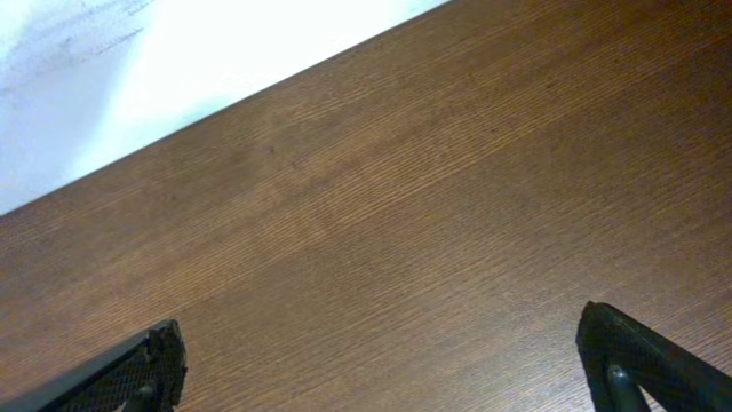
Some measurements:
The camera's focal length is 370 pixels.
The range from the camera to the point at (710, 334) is 28.1 centimetres.
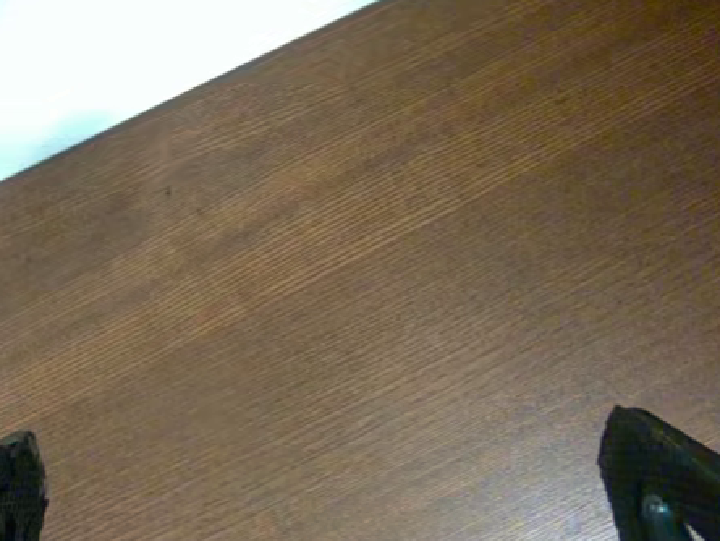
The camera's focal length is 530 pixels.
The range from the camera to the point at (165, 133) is 32.2 centimetres.
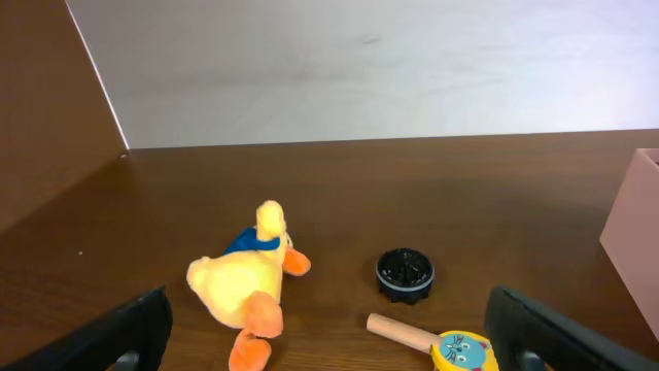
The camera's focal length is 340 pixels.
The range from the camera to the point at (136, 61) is 61.7 centimetres.
